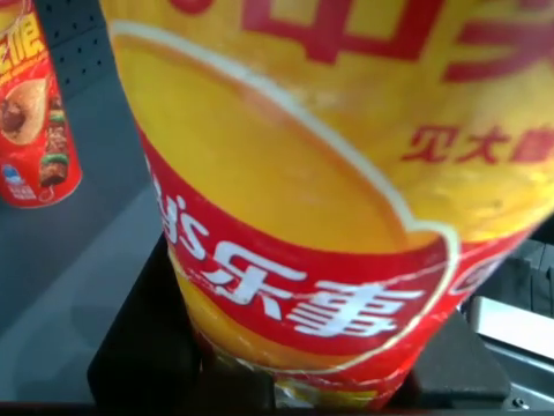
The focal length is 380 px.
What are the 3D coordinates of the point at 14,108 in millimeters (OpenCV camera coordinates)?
(-167, -64, 226)

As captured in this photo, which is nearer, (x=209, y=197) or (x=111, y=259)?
(x=209, y=197)

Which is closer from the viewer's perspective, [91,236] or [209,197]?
[209,197]

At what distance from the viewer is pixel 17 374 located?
19.9cm

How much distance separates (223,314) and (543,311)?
1.480ft

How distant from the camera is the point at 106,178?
31.9 centimetres

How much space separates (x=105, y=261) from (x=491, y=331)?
357 mm

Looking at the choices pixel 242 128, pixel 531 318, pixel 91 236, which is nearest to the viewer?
pixel 242 128

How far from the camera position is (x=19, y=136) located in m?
0.237

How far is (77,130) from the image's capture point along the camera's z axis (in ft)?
1.171

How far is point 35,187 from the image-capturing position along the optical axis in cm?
26.7

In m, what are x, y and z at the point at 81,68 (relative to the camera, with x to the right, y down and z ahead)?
(-0.217, -0.154, 0.400)

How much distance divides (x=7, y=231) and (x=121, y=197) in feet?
0.287

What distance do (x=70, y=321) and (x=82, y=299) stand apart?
16 mm

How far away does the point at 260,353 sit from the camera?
0.066m

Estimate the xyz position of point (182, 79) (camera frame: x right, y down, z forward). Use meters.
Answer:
(-0.010, -0.014, 0.040)

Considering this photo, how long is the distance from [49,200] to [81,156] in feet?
0.208

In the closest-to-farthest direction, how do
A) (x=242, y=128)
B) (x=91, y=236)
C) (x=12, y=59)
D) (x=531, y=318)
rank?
(x=242, y=128)
(x=12, y=59)
(x=91, y=236)
(x=531, y=318)

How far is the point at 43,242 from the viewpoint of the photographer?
262 millimetres

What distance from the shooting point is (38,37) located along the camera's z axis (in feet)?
0.740

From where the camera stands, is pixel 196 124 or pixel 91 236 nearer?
pixel 196 124

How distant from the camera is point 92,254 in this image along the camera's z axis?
0.263m

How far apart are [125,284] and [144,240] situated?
1.63 inches
